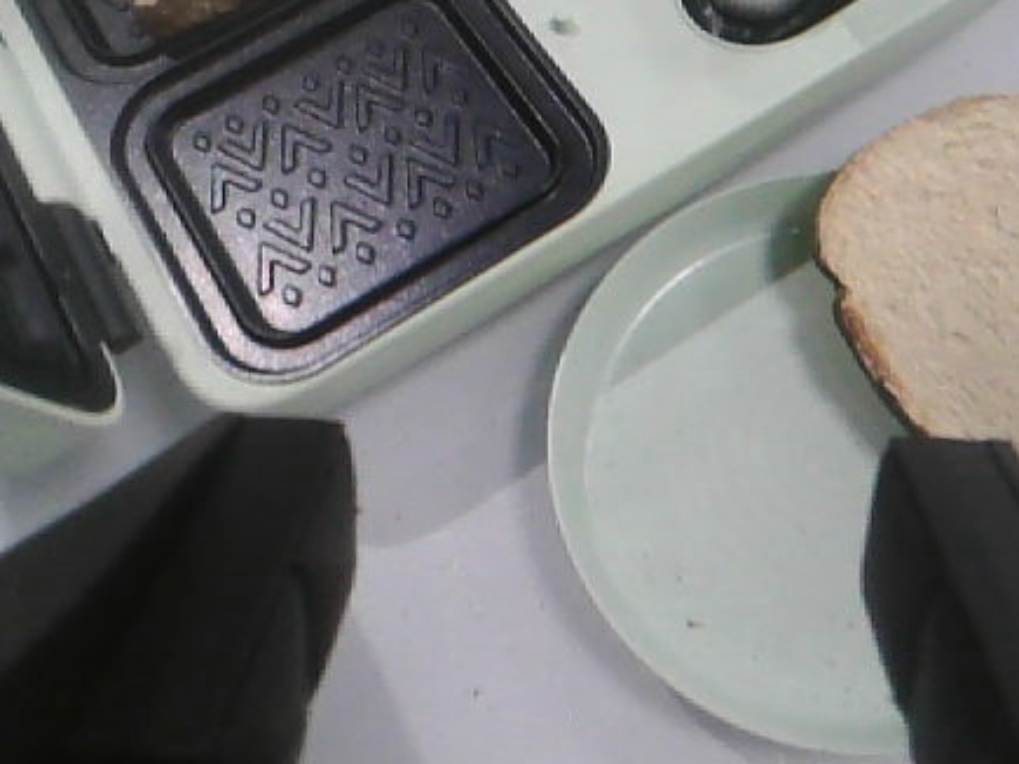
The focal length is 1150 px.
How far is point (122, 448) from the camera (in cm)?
39.0
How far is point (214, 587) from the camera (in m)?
0.085
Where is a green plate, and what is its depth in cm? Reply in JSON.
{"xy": [720, 425], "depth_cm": 37.6}
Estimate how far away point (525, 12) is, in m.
0.386
